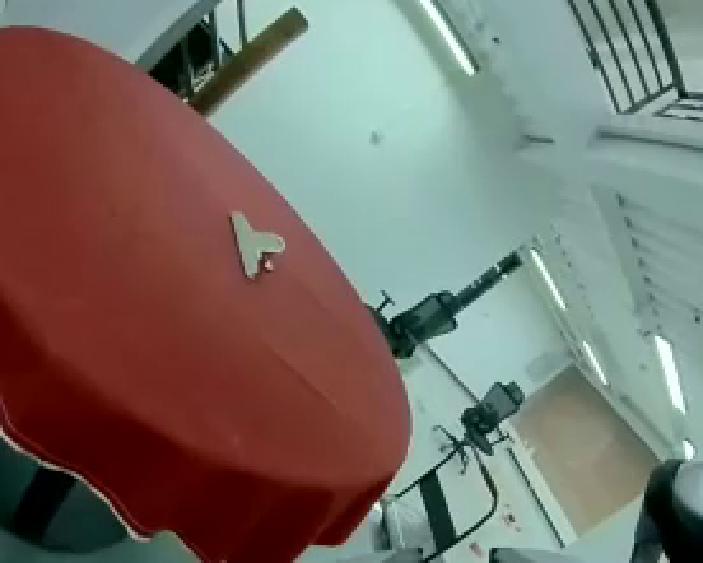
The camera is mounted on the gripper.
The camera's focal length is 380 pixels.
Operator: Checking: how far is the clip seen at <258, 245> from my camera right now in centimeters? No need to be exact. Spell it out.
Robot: Sixty-seven centimetres
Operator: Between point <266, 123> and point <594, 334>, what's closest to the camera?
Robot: Point <266, 123>
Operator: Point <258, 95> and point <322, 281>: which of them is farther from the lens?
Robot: Point <258, 95>
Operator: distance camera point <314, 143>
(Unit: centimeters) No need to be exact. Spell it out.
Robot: Three hundred ninety-five centimetres
